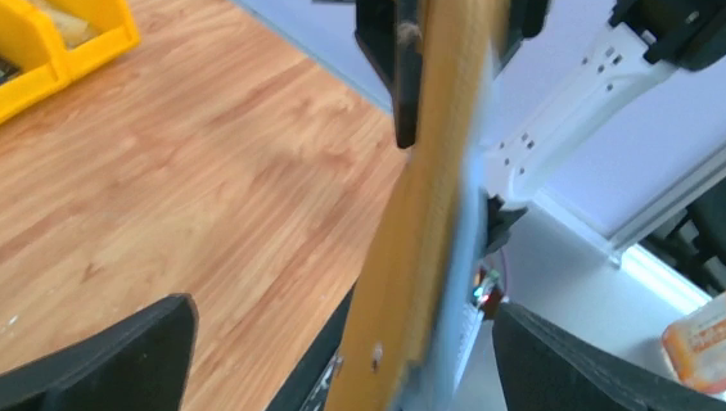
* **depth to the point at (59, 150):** 55.9 centimetres
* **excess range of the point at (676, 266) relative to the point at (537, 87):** 162.3 centimetres
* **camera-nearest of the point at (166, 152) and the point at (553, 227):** The point at (166, 152)
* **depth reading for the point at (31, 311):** 44.5 centimetres
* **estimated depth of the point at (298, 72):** 83.9 centimetres
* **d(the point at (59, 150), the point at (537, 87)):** 65.7 centimetres
